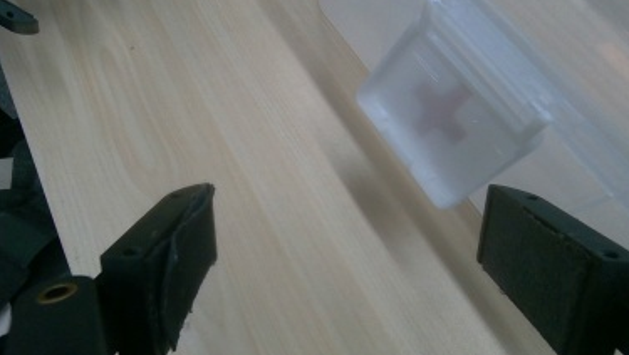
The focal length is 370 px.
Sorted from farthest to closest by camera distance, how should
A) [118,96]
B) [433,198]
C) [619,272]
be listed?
[118,96] → [433,198] → [619,272]

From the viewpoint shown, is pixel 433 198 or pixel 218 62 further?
pixel 218 62

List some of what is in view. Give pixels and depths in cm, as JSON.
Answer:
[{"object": "latch", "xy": [448, 124], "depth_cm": 14.8}]

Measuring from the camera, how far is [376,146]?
221mm

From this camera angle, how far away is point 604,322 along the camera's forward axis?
0.218 feet

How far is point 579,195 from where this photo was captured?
0.681 feet

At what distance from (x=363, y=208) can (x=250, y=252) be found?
0.068 m

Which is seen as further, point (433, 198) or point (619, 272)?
point (433, 198)

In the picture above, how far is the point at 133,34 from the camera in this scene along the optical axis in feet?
0.829

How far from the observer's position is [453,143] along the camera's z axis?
0.148 metres

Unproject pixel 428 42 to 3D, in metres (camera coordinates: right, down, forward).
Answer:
(0.044, -0.052, 0.141)

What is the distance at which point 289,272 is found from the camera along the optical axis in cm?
19.8

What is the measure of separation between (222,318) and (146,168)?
0.101 metres

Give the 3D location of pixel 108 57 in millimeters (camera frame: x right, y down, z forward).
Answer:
(-141, -82, 247)

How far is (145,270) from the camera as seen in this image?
0.210ft

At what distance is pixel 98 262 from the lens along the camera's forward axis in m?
0.203

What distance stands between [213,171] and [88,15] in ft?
0.516

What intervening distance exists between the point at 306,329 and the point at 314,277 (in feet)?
0.087
